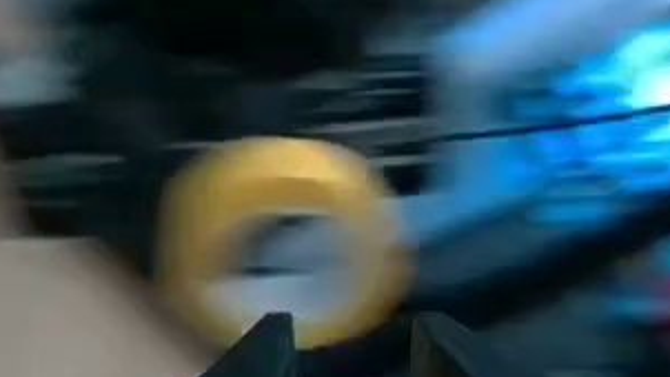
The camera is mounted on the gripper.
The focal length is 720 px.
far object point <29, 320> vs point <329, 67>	point <29, 320>
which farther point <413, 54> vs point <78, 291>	point <78, 291>
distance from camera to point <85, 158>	28.2 cm
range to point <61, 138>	27.9 cm
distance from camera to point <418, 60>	30.9 cm
